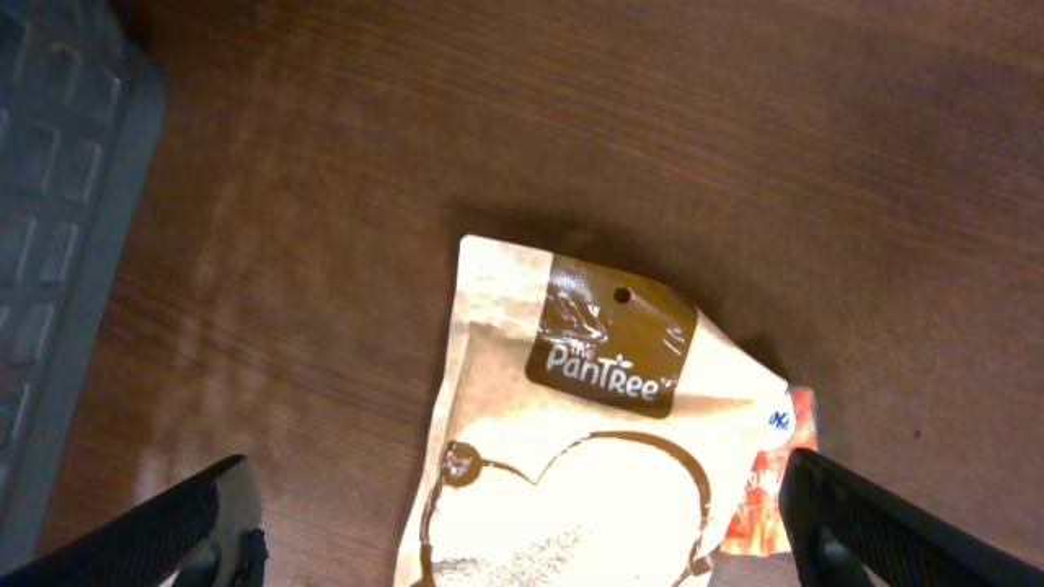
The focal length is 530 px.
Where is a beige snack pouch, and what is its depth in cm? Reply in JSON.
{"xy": [604, 405], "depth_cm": 24.5}
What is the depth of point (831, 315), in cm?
26.8
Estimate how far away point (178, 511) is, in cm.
7.3
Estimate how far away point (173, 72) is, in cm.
28.1
